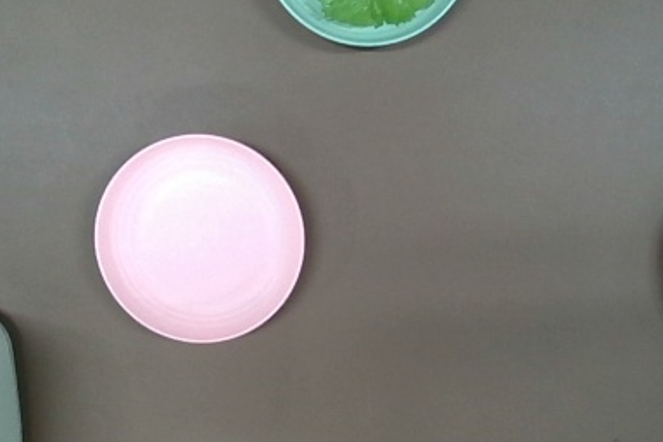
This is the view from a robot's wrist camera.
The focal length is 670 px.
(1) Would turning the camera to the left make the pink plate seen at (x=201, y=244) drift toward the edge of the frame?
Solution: No
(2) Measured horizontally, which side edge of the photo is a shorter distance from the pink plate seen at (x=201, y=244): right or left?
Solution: Left
